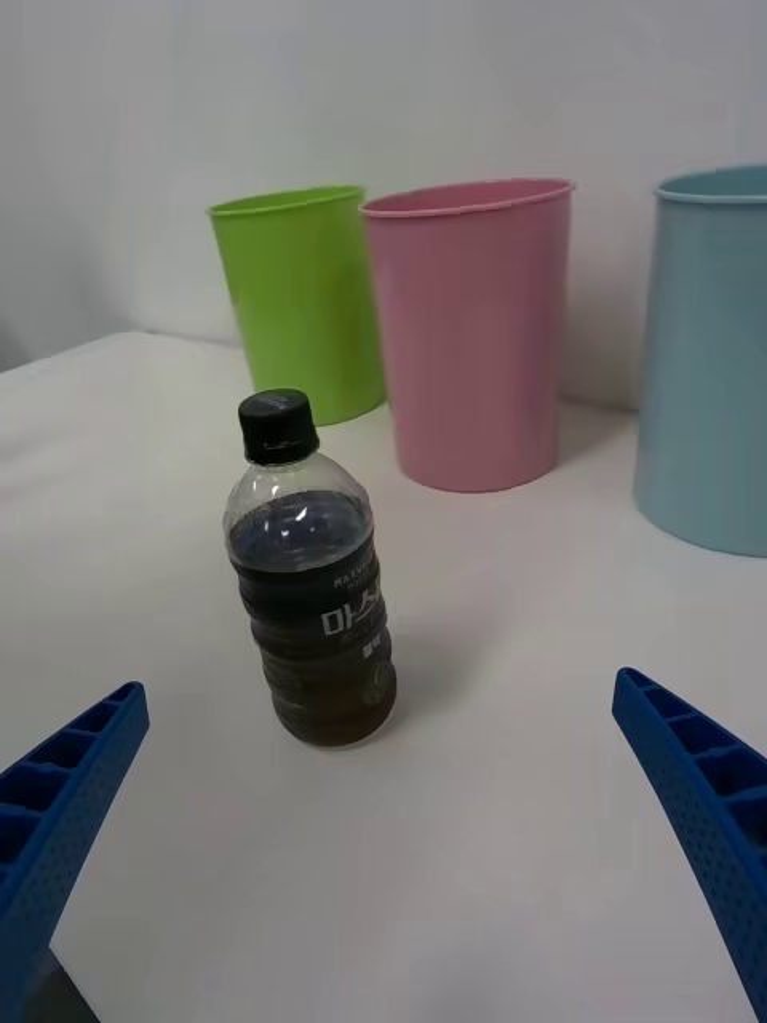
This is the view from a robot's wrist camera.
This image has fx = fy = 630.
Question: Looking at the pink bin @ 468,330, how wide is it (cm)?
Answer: 13.8 cm

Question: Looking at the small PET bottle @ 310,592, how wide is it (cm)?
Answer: 6.4 cm

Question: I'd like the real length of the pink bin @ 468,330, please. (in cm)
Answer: 26.4 cm

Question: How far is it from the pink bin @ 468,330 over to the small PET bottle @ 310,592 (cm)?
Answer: 26.4 cm

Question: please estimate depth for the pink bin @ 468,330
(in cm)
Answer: 45.1 cm

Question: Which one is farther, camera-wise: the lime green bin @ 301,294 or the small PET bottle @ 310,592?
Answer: the lime green bin

